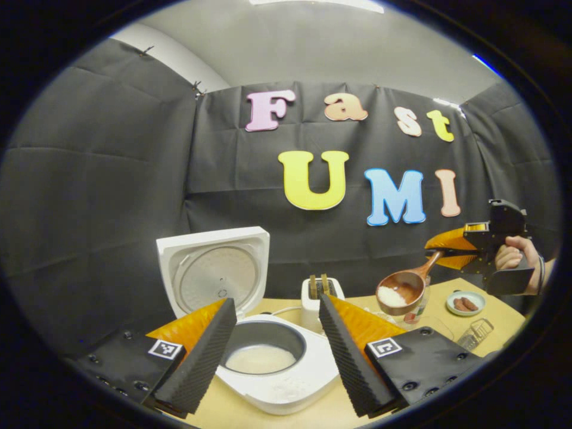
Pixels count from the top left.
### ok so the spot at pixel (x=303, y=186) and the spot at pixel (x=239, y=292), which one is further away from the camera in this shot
the spot at pixel (x=303, y=186)

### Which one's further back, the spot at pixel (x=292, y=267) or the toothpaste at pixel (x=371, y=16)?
I can't spot any toothpaste.

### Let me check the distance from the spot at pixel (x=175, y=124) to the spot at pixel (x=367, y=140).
about 109 cm

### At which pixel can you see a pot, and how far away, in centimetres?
(x=259, y=359), 37 cm

